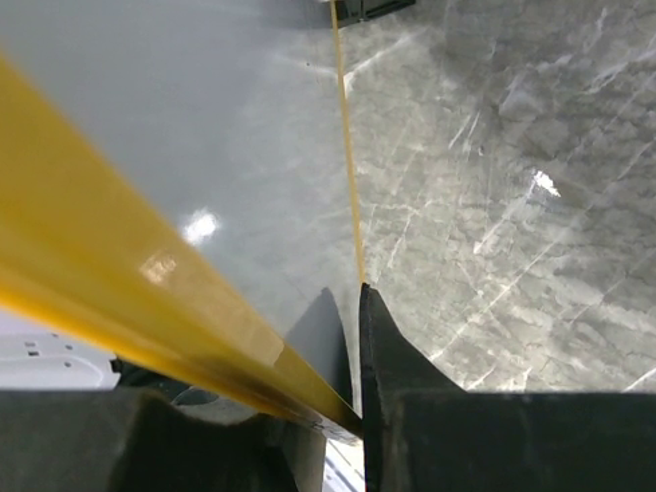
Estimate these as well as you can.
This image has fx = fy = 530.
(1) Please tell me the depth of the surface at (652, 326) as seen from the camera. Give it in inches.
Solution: Maybe 9.1 inches.
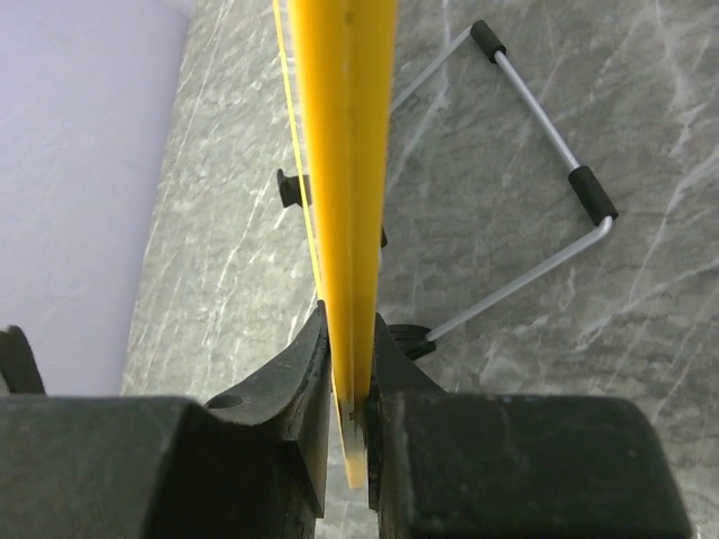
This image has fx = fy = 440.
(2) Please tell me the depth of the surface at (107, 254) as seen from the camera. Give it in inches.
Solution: Maybe 23.1 inches.
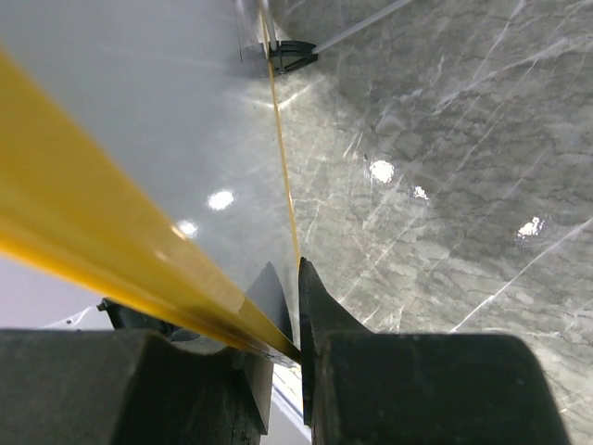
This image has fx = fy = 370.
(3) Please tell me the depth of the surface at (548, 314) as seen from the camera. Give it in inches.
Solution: Maybe 8.7 inches.
